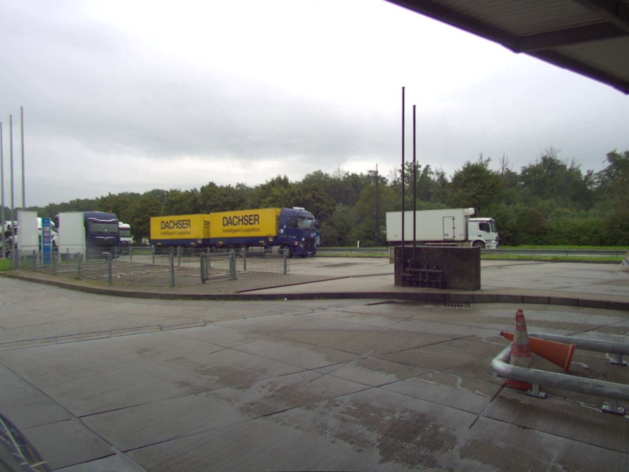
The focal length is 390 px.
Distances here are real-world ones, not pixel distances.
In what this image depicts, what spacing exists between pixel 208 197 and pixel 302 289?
175ft

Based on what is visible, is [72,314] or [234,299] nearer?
[72,314]

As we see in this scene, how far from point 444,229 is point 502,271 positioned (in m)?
19.6

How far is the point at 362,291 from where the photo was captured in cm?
980

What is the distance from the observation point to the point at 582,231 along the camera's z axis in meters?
38.3

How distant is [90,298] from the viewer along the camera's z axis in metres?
10.8

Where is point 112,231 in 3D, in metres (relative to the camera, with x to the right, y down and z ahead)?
(-15.61, -0.33, 30.35)

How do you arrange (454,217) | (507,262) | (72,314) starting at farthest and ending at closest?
1. (454,217)
2. (507,262)
3. (72,314)

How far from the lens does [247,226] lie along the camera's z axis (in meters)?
33.3

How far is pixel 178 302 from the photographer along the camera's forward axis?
9.68m

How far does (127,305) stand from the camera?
9458 millimetres

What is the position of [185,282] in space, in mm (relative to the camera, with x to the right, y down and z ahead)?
(-4009, 1407, 12227)

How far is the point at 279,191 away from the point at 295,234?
1047 inches

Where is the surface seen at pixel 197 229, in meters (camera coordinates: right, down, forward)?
(-10.93, -0.64, 36.75)

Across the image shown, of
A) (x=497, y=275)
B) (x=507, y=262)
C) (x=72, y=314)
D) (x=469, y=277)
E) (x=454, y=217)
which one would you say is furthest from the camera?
(x=454, y=217)

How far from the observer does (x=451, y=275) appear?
981 centimetres

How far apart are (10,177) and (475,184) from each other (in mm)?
41867

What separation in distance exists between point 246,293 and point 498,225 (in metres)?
36.6

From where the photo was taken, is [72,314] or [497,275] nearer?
[72,314]

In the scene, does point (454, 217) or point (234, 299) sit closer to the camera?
point (234, 299)

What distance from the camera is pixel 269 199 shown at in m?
53.3

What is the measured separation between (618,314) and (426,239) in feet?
99.4

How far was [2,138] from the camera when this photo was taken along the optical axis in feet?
93.6
